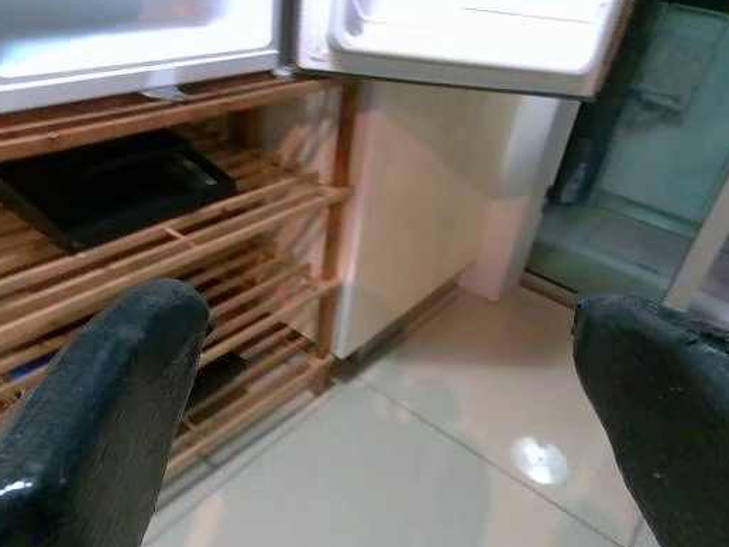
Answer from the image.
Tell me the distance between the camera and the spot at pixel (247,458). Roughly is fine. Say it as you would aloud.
Thirty-eight inches

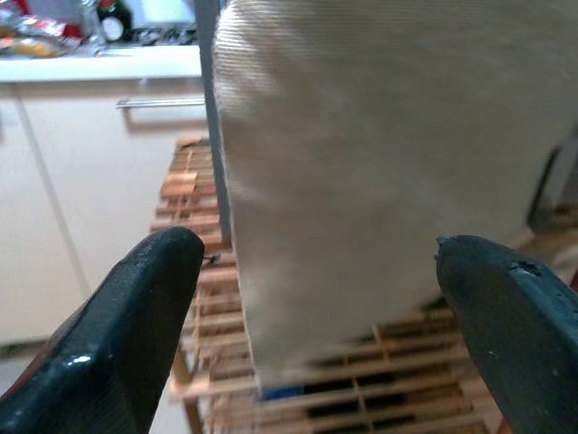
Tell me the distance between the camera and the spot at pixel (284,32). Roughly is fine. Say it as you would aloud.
Six inches

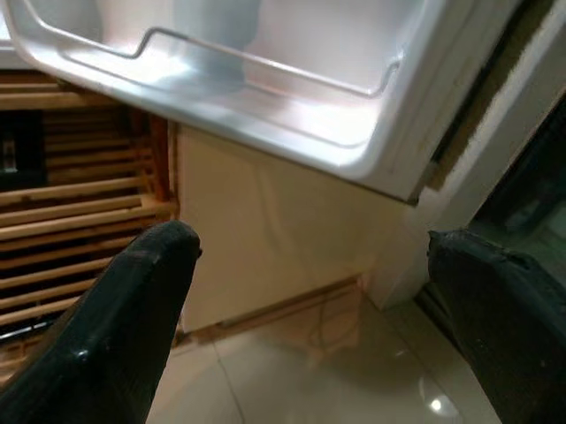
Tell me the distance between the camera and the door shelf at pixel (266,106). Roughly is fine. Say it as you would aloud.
Eleven inches

